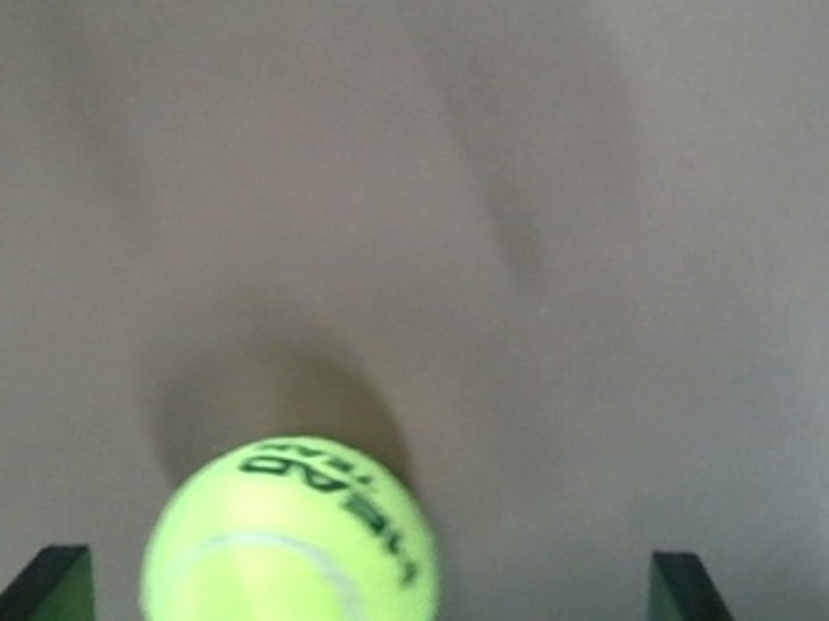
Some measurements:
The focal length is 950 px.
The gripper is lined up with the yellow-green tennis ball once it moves 2.0 cm left and 1.5 cm down.
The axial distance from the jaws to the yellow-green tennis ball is 1.9 cm.
